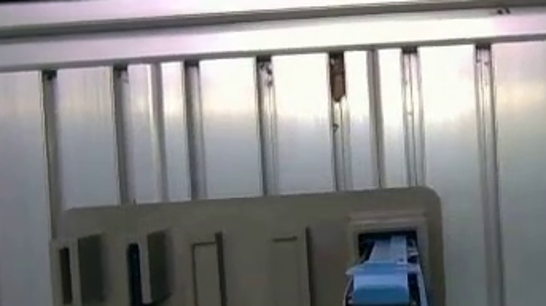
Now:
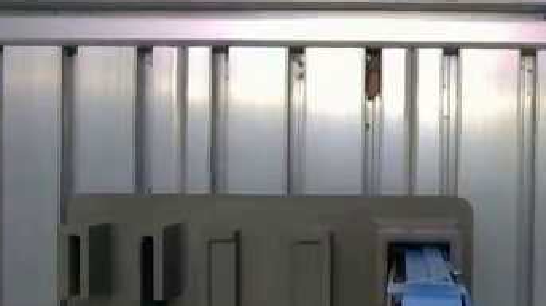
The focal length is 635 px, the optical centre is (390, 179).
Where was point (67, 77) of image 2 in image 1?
[49, 99]
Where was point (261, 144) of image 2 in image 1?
[237, 150]
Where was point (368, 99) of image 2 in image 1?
[335, 101]
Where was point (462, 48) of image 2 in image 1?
[419, 46]
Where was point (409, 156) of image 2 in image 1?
[377, 153]
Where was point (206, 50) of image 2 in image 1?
[178, 64]
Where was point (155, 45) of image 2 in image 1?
[129, 63]
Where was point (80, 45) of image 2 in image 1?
[59, 68]
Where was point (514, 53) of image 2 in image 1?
[470, 47]
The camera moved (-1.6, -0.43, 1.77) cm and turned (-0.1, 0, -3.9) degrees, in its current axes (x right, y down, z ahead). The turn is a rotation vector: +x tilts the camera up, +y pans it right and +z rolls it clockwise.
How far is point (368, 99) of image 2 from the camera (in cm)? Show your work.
Same point in image 1: (335, 101)
Lens distortion: small
With the camera's turn undone = (335, 101) rotated by (0.1, 0, 3.9) degrees = (340, 96)
Shift in x = 340 − 368 = -28 px
Pixels from centre = 340 − 390 = -50 px
Depth = (focal length × move right − pixels from centre × move ahead) ÷ shift = (635 × (-1.6) − (-50) × 1.77) ÷ (-28) = (-1016 − (-88.5)) ÷ (-28) = -927.5 ÷ (-28) = 33.1 cm
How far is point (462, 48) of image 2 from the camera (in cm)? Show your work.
Same point in image 1: (419, 46)
Lens distortion: small
With the camera's turn undone = (419, 46) rotated by (0.1, 0, 3.9) degrees = (428, 47)
Shift in x = 428 − 462 = -34 px
Pixels from centre = 428 − 390 = 38 px
Depth = (focal length × move right − pixels from centre × move ahead) ÷ shift = (635 × (-1.6) − 38 × 1.77) ÷ (-34) = (-1016 − 67.26) ÷ (-34) = -1083.26 ÷ (-34) = 31.9 cm
